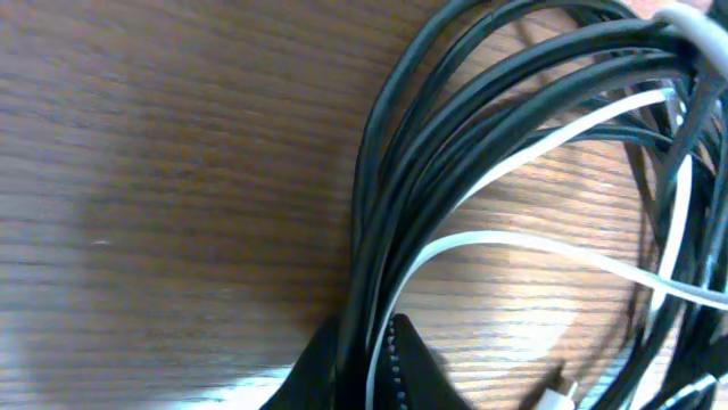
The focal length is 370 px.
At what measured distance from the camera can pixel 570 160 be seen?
0.386 feet

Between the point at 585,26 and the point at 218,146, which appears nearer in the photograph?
the point at 218,146

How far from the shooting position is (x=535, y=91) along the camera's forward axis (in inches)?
3.87

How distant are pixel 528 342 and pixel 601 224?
0.157 ft

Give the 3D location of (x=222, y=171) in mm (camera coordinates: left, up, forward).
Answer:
(32, 8, 82)

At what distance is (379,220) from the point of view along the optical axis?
8.8 cm

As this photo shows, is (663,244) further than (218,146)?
Yes

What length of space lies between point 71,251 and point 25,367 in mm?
25

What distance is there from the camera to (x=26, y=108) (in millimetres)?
68

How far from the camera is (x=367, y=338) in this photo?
0.086 meters

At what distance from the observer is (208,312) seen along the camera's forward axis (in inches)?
3.36

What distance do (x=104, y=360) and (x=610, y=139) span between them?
151mm

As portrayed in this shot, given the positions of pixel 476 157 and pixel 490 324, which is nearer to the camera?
pixel 476 157

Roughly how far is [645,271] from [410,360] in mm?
113

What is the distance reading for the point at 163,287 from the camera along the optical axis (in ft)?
0.266

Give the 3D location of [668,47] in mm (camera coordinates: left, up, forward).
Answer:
(-90, 47, 109)

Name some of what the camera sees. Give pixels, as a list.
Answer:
- white cable (535, 244)
- black cables (387, 194)

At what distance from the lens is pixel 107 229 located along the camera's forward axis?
0.076 m
